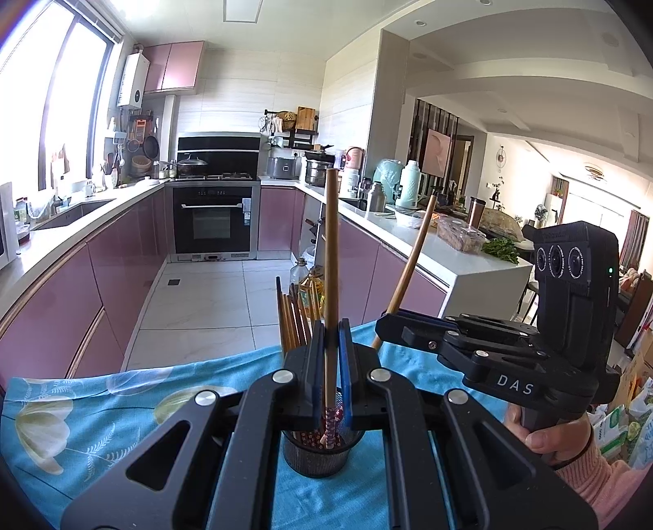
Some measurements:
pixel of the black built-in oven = x=212, y=218
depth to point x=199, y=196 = 200 centimetres.
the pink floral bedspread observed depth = Pink floral bedspread not found.
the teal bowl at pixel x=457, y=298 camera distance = Not in the image.
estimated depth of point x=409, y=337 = 15 centimetres.
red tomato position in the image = Not in this picture.
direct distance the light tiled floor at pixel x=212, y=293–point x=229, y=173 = 120 centimetres.
